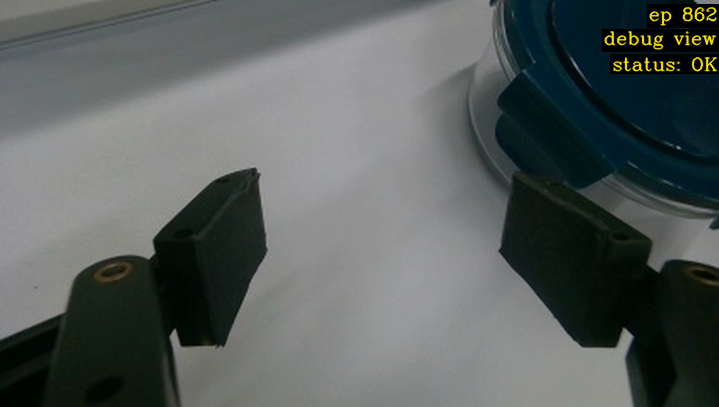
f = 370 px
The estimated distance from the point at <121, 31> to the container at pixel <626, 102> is 233 millimeters.
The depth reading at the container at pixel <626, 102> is 146 millimeters.
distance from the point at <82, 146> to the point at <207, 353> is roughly 102 millimeters
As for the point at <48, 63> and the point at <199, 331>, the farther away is the point at <48, 63>.
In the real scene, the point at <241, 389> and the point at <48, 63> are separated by 166 millimeters, point to point.
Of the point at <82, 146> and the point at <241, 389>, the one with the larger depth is the point at <82, 146>.
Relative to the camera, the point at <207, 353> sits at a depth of 133 millimeters.
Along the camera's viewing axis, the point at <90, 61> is 171 millimeters out.
